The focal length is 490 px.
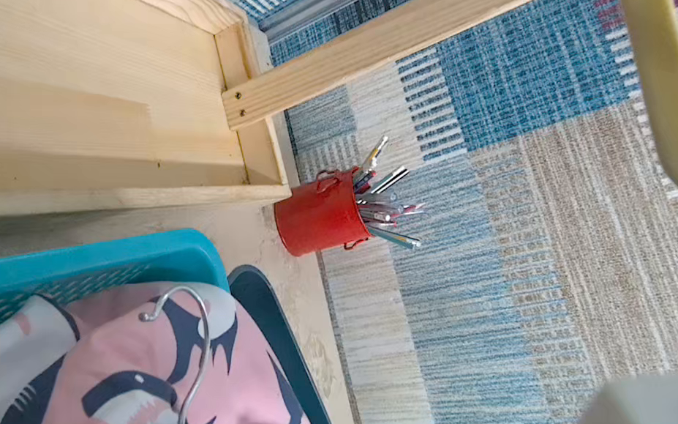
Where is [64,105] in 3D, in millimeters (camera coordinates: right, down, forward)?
(-208, -76, 337)

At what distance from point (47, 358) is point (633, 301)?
63.1 cm

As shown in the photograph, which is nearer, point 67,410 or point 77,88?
point 67,410

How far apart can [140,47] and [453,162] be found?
430 mm

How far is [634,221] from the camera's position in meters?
0.634

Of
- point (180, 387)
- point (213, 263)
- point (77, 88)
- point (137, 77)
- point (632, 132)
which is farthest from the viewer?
point (632, 132)

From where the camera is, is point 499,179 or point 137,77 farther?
point 499,179

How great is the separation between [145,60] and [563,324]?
21.91 inches

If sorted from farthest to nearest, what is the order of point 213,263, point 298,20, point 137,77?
point 298,20 → point 137,77 → point 213,263

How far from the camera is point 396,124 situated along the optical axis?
71.1cm

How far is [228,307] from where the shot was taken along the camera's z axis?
0.273m

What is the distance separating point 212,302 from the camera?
262 millimetres

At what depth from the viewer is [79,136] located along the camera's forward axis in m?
0.344

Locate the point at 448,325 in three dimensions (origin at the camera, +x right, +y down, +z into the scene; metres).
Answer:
(0.135, 0.139, 0.698)

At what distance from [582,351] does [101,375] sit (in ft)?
1.970

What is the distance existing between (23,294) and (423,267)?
0.570 m

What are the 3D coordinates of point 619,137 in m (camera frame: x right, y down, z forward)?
(0.312, -0.083, 0.640)

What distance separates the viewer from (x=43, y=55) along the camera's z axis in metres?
0.327

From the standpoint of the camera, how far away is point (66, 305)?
241 millimetres

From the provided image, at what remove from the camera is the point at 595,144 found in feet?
2.127

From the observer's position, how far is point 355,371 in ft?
2.400

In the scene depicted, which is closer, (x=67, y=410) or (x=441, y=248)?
(x=67, y=410)

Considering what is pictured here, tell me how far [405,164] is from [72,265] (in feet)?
1.813
